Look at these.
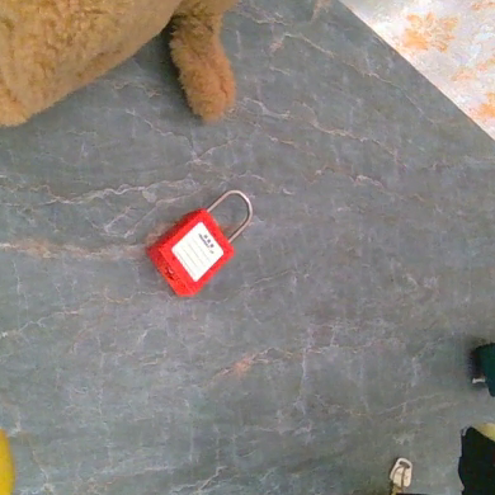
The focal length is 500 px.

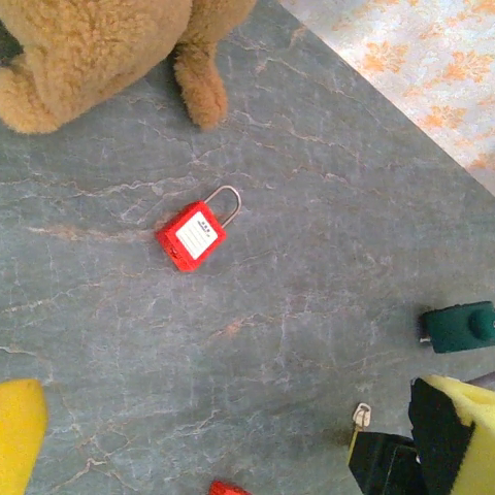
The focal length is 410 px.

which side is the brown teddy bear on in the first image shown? Left.
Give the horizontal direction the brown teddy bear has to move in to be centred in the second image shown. Right.
